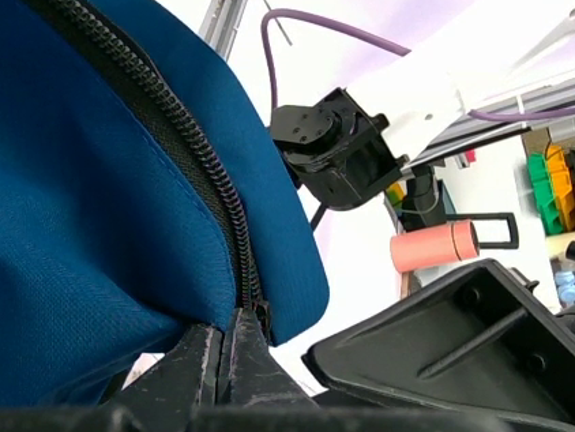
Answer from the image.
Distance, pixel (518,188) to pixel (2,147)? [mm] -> 2542 mm
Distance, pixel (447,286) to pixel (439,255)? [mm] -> 728 mm
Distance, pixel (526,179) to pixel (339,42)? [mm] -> 2018 mm
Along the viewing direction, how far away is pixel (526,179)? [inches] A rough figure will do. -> 97 in
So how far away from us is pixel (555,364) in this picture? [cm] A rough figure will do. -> 18 cm
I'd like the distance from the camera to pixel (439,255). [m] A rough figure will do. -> 0.89 m
